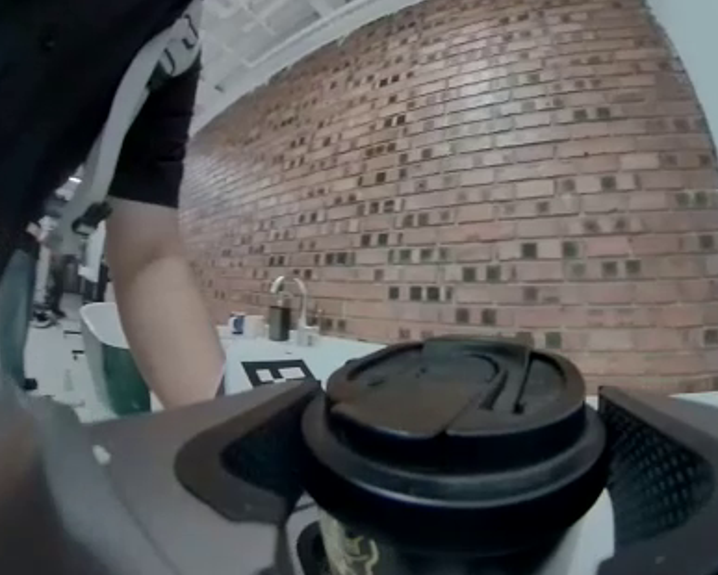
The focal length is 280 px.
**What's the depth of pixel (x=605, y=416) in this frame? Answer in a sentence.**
Pixel (x=605, y=416) has a depth from the camera of 7.8cm.

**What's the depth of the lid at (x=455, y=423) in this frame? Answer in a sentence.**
The lid at (x=455, y=423) has a depth from the camera of 7.6cm.

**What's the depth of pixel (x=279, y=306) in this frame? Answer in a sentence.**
Pixel (x=279, y=306) has a depth from the camera of 112.0cm.

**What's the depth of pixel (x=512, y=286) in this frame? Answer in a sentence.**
Pixel (x=512, y=286) has a depth from the camera of 64.9cm.

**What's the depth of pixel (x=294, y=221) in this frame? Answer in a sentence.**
Pixel (x=294, y=221) has a depth from the camera of 126.3cm.

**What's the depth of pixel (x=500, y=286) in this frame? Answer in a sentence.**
Pixel (x=500, y=286) has a depth from the camera of 67.3cm.

